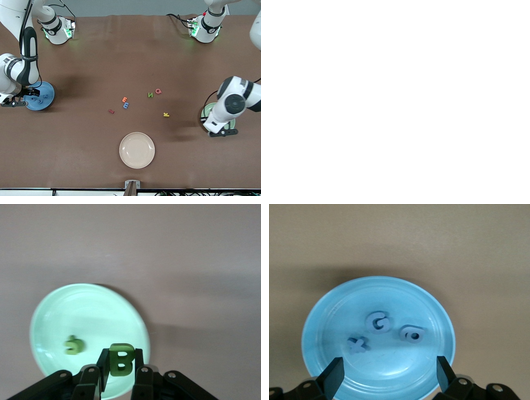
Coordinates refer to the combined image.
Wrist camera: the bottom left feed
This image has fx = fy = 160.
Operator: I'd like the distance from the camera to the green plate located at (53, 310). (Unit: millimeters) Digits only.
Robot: 269
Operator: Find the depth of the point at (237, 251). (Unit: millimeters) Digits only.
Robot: 217
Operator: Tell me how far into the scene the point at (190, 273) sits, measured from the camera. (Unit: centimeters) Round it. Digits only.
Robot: 23
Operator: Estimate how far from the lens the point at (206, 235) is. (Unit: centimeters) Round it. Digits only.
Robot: 22
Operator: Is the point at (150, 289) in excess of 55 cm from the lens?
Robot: no
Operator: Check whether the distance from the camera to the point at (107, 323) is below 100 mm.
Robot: no
